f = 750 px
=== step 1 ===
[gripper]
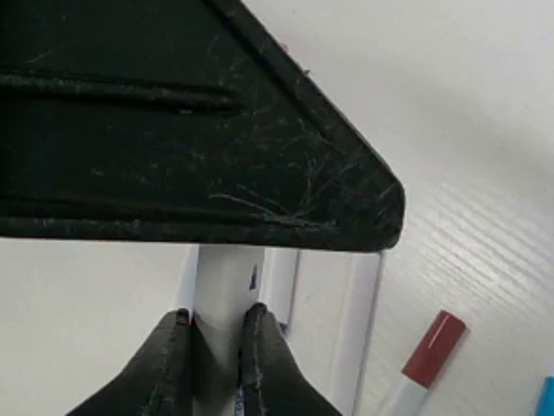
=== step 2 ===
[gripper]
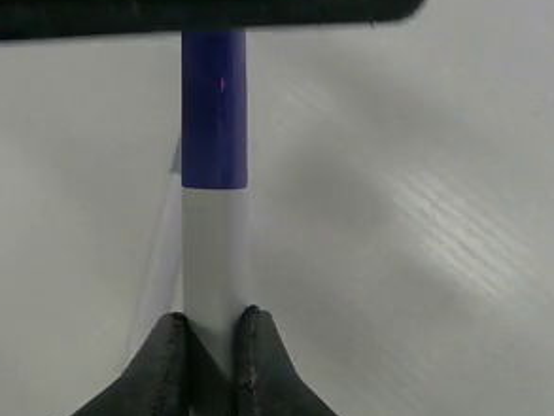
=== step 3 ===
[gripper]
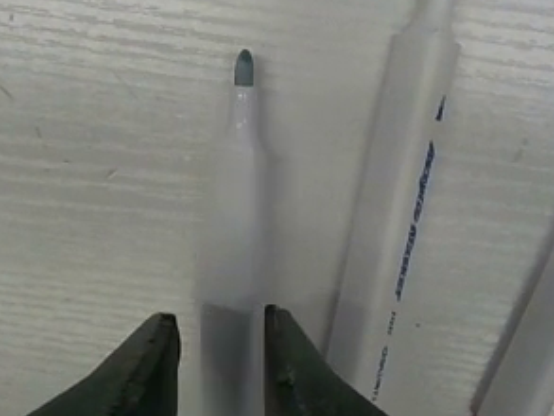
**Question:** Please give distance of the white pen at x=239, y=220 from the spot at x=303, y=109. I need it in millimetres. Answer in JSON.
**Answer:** {"value_mm": 28}

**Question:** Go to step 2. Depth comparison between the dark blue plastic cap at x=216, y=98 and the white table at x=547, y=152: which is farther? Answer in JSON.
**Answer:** {"value": "white table"}

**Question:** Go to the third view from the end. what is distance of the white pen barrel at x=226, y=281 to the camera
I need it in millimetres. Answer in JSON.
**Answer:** {"value_mm": 136}

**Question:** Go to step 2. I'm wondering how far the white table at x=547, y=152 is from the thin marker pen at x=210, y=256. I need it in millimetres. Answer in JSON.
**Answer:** {"value_mm": 194}

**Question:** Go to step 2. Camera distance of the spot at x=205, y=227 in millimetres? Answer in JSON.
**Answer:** {"value_mm": 137}

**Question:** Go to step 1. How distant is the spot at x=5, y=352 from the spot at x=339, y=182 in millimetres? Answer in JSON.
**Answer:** {"value_mm": 352}

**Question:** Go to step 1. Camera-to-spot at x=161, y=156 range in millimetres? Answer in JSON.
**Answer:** {"value_mm": 121}

